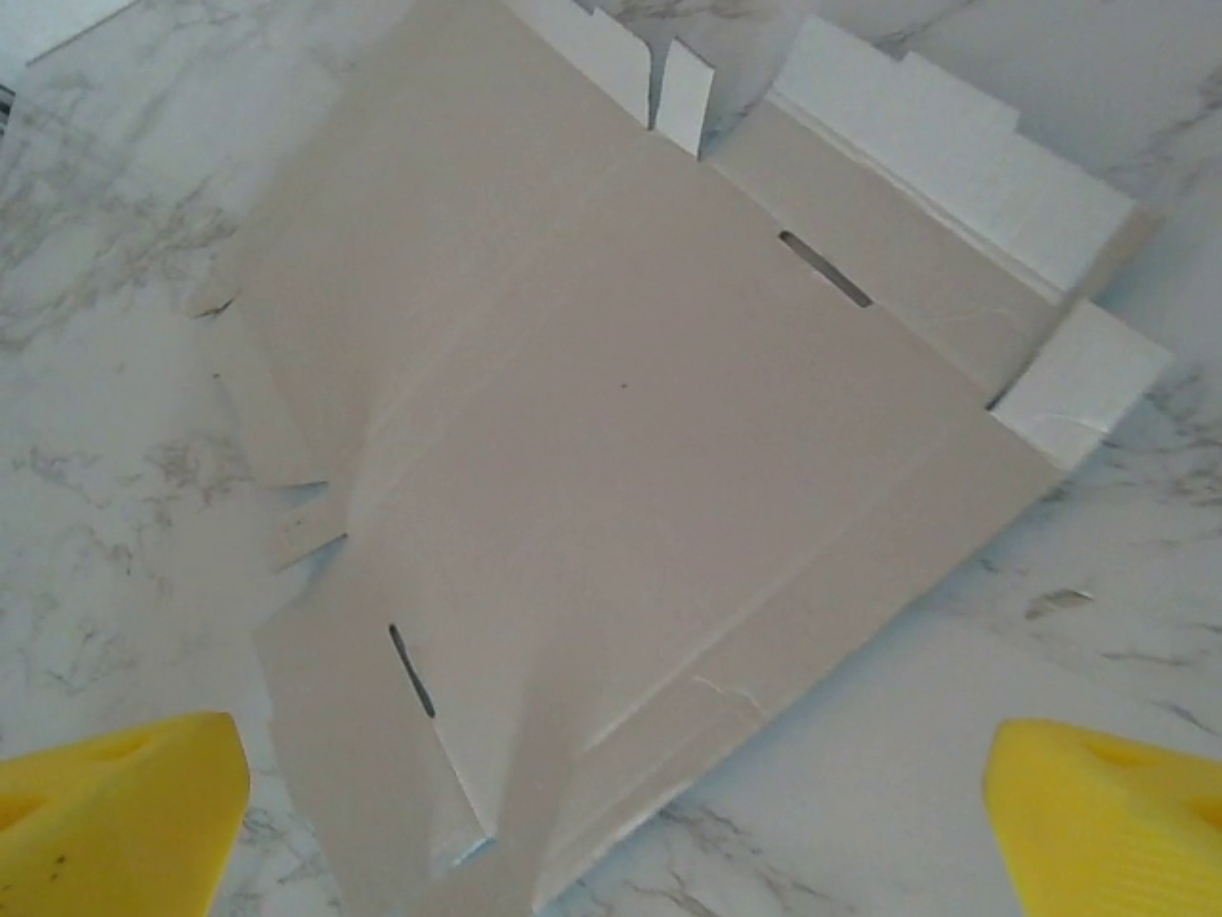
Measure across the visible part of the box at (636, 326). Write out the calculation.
Actual span ≈ 31.8 cm
Endpoints: (257, 640), (941, 74)
Span in the image = √((941 - 257)² + (640 - 74)²) = 888 px
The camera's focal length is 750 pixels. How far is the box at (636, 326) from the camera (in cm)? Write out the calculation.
Distance from the camera = focal length · actual span / span in the image = 750 · 31.8 / 888 = 26.9 cm
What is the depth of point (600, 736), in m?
0.23
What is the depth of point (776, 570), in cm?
21.6
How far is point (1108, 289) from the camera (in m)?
0.19
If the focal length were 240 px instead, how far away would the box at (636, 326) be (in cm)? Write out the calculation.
Distance from the camera = focal length · actual span / span in the image = 240 · 31.8 / 888 = 8.6 cm
